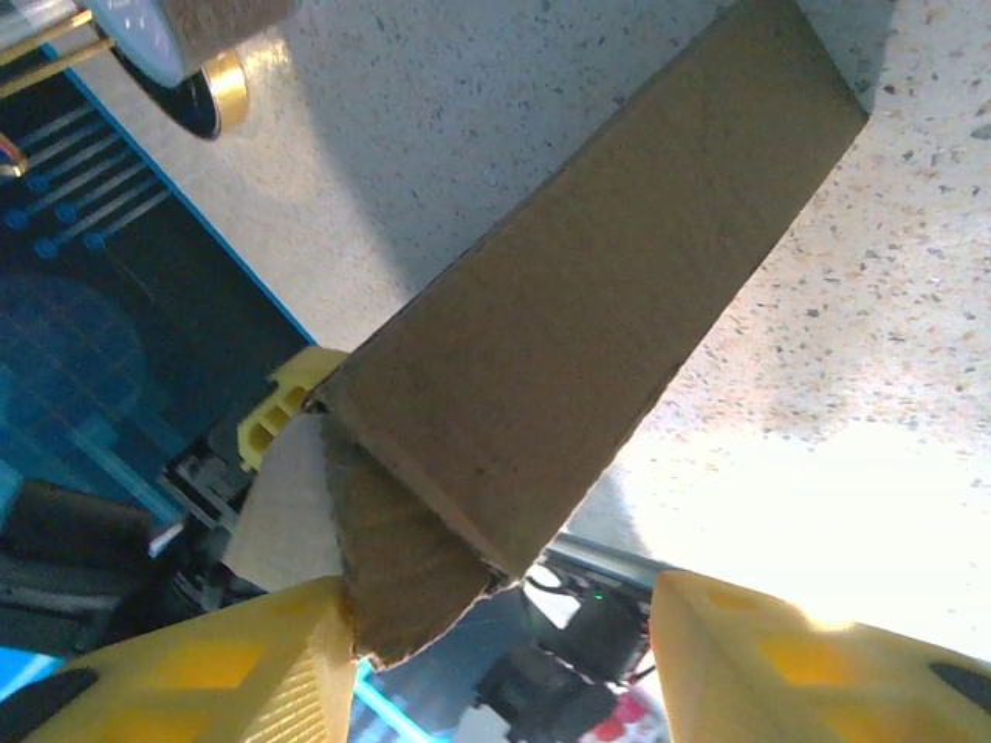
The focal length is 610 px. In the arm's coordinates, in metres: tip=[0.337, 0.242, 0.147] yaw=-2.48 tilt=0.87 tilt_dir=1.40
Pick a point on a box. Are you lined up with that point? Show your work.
Box: pixel (480, 414)
Spot straight below the gripper: (872, 161)
Offset right in the picture ≈ -0.017 m
Offset up in the picture ≈ 0.019 m, after correcting for the viewing angle (in raw pixels, the point is below the landing spot)
Picture right, in the arm's axes = (cos(yaw), sin(yaw)) = (cos(-2.48), sin(-2.48)) = (-0.789, -0.614)
Picture up, in the arm's axes = (-sin(yaw), cos(yaw)) = (0.614, -0.789)
Move = offset right × picture right + offset up × picture up = -0.017 × (-0.789, -0.614) + 0.019 × (0.614, -0.789) = (0.025, -0.005) m
New position = tip + move = (0.337, 0.242) + (0.025, -0.005) = (0.362, 0.237) m
Length of the move = √(0.025² + (-0.005)²) = 0.025 m
Lined up (within 0.02 m)? 0.025 ≥ 0.02, so no
